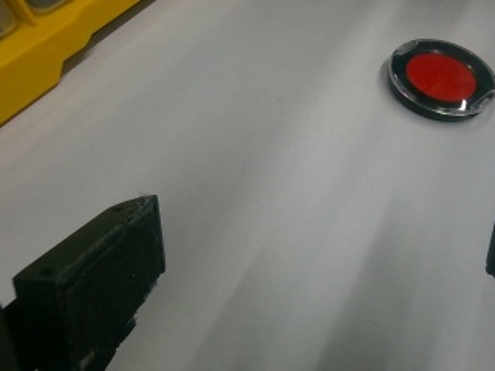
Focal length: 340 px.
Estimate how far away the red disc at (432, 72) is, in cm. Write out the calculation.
True size: about 3.9 cm
Edges: (409, 61), (472, 92)
Size in the image = sqrt((472 - 409)^2 + (92 - 61)^2) = 70 px
Depth = focal length * true size / size in the image = 340 * 3.9 / 70 = 18.9 cm
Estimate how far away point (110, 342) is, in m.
0.066
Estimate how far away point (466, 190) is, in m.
0.160
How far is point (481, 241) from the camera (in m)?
0.147
